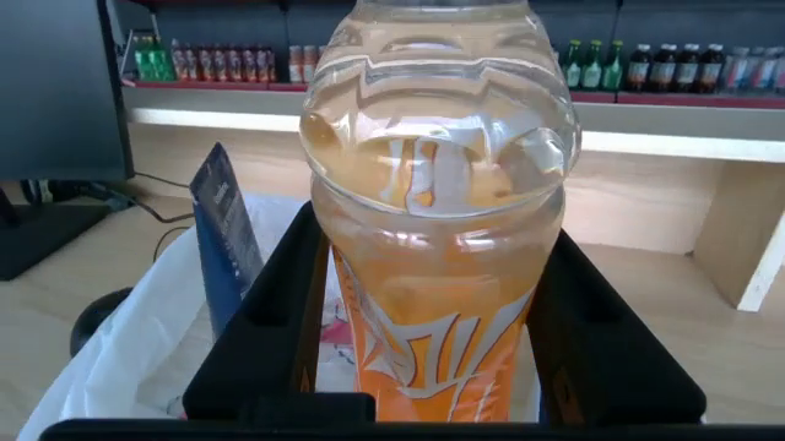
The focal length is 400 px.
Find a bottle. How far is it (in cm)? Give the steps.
Location: (611, 71)
Edges: (610, 91), (616, 41)
Size in pixels = sqrt((616 - 610)^2 + (91 - 41)^2) = 50 px
Actual size ≈ 18.6 cm
Depth = focal length * actual size / size in pixels = 400 * 18.6 / 50 = 148.8 cm
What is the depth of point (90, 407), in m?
0.235
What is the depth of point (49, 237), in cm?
53.0
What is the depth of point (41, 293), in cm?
44.3
